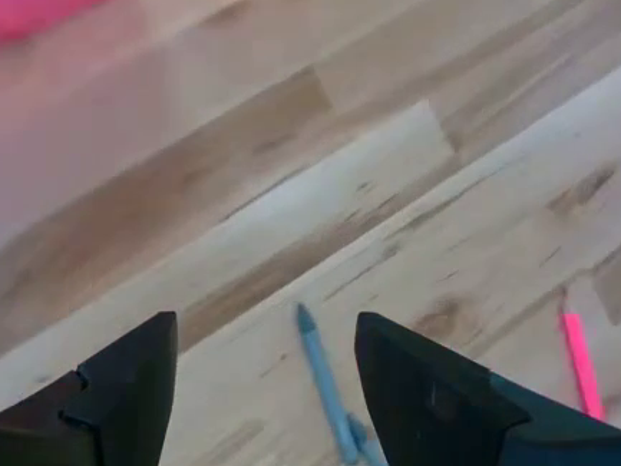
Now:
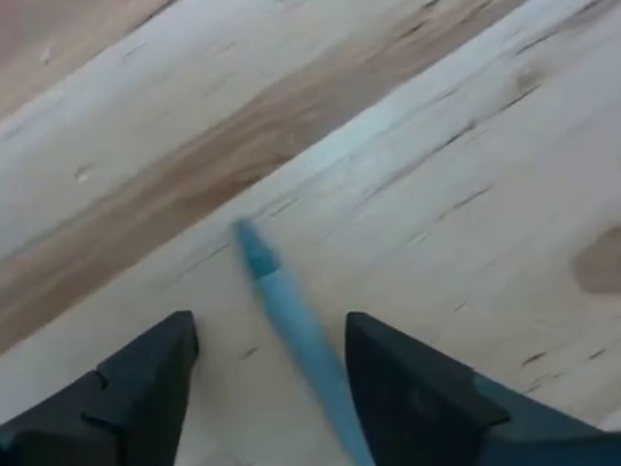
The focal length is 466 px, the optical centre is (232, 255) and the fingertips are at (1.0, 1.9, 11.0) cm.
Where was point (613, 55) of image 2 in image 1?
[427, 240]
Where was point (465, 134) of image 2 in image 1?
[366, 272]
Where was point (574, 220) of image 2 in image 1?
[411, 312]
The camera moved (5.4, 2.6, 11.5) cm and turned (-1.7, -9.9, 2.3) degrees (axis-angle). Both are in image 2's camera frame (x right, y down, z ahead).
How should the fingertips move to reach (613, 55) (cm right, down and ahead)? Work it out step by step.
In image 1: (427, 240)
Lens distortion: small
Corrected for the turn = (427, 240) rotated by (1.7, 9.9, -2.3) degrees = (529, 214)
Disparity in y = 214 − 55 = 159 px
Pixels from centre = 214 − 255 = -41 px
Depth = (focal length × move down − pixels from centre × move ahead) ÷ disparity = (466 × 2.6 − (-41) × 11.5) ÷ 159 = (1211.6 − (-471.5)) ÷ 159 = 1683.1 ÷ 159 = 10.6 cm
Right of the camera = (x − centre x) × depth ÷ focal length = (613 − 232) × 10.6 ÷ 466 = 8.7 cm
Down from the camera = (y − centre y) × depth ÷ focal length = (55 − 255) × 10.6 ÷ 466 = -4.5 cm
From the fingertips = (right, down, depth) − fingertips = (8.7, -4.5, 10.6) − (1.0, 1.9, 11.0) = (7.7, -6.4, -0.4) cm
Between the fingers? no
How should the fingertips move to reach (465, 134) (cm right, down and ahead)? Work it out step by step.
In image 1: (366, 272)
Lens distortion: small
Corrected for the turn = (366, 272) rotated by (1.7, 9.9, -2.3) degrees = (459, 251)
Disparity in y = 251 − 134 = 117 px
Pixels from centre = 251 − 255 = -4 px
Depth = (focal length × move down − pixels from centre × move ahead) ÷ disparity = (466 × 2.6 − (-4) × 11.5) ÷ 117 = (1211.6 − (-46)) ÷ 117 = 1257.6 ÷ 117 = 10.7 cm
Right of the camera = (x − centre x) × depth ÷ focal length = (465 − 232) × 10.7 ÷ 466 = 5.3 cm
Down from the camera = (y − centre y) × depth ÷ focal length = (134 − 255) × 10.7 ÷ 466 = -2.8 cm
From the fingertips = (right, down, depth) − fingertips = (5.3, -2.8, 10.7) − (1.0, 1.9, 11.0) = (4.3, -4.7, -0.3) cm
Between the fingers? no
